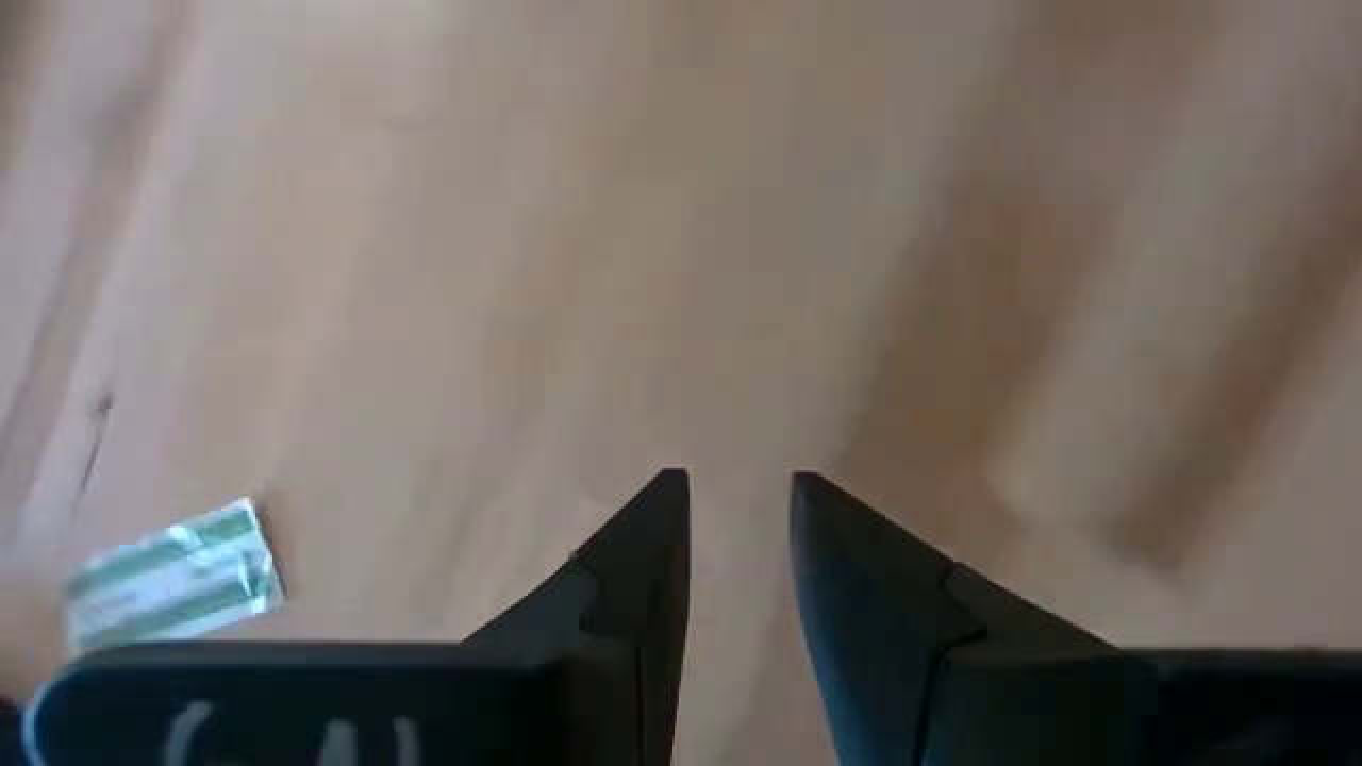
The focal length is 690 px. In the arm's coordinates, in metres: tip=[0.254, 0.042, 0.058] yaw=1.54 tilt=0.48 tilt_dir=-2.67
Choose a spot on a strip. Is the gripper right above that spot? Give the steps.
Strip: pixel (173, 575)
Where the gripper would land: (788, 484)
Gap right in the image ≈ -0.193 m
Gap up in the image ≈ -0.032 m
Image right, in the arm's axes = (cos(yaw), sin(yaw)) = (cos(1.54), sin(1.54)) = (0.031, 1.000)
Image up, in the arm's axes = (-sin(yaw), cos(yaw)) = (-1.000, 0.031)
Move = gap right × image right + gap up × image up = -0.193 × (0.031, 1.000) + (-0.032) × (-1.000, 0.031) = (0.026, -0.194) m
Goal = tip + move = (0.254, 0.042) + (0.026, -0.194) = (0.280, -0.152) m
Length of the move = √(0.026² + (-0.194)²) = 0.196 m
Lined up (within 0.02 m)? 0.196 ≥ 0.02, so no
